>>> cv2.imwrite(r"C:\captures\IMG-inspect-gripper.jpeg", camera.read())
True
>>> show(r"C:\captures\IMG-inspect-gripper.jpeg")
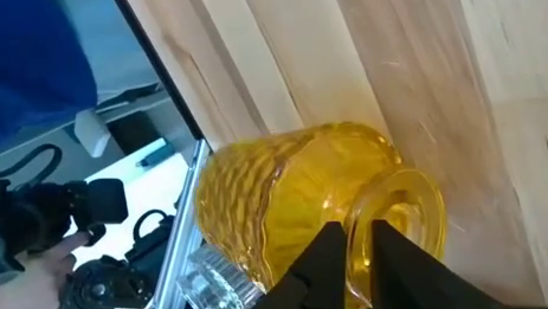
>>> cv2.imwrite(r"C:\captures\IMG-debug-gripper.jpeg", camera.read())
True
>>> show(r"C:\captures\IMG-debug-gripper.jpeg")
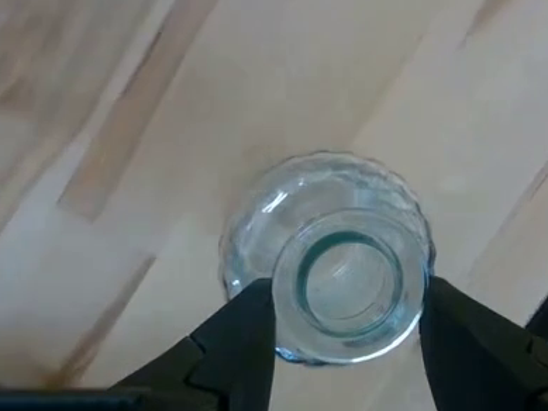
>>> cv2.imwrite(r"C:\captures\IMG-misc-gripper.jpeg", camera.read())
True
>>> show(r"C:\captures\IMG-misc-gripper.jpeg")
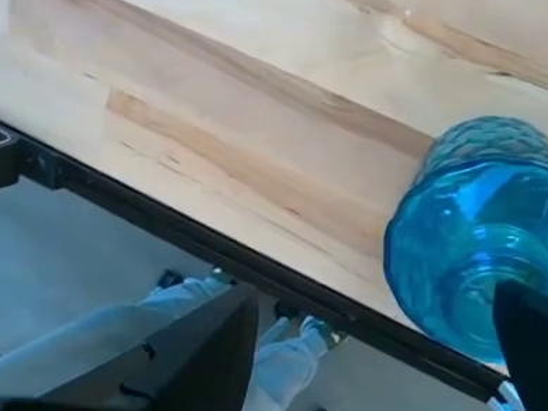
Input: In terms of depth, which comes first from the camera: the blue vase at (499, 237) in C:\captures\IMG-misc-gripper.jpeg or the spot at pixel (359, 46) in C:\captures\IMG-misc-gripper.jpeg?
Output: The blue vase at (499, 237) in C:\captures\IMG-misc-gripper.jpeg
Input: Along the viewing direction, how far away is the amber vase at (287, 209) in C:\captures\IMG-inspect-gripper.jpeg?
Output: 4.7 inches
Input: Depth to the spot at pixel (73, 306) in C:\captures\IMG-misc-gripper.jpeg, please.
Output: 64.9 inches
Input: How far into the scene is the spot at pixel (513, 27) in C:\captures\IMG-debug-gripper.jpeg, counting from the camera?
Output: 7.6 inches
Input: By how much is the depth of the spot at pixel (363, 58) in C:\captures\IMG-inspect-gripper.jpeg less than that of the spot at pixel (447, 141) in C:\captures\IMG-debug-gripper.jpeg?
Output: 2.3 inches
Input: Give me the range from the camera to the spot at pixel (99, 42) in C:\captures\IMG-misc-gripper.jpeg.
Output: 9.9 inches
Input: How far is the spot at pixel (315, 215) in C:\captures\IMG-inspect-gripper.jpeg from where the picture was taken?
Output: 4.7 inches
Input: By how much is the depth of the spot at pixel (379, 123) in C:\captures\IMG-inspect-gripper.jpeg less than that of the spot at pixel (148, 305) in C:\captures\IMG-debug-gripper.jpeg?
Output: 1.9 inches
